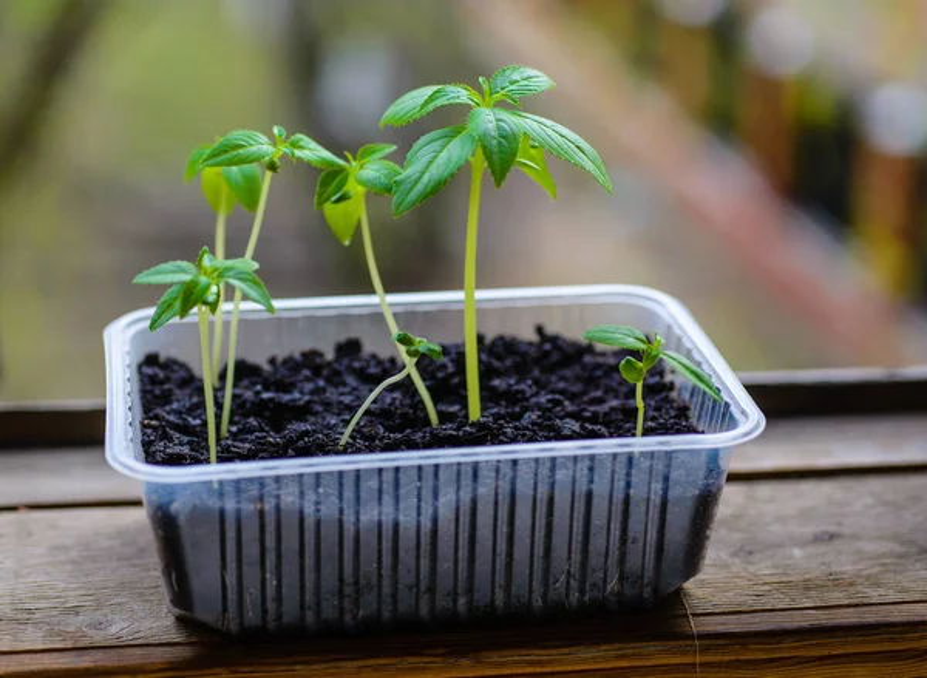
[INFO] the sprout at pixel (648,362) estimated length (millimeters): 41
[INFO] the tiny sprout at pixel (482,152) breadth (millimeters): 62
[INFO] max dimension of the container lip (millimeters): 172
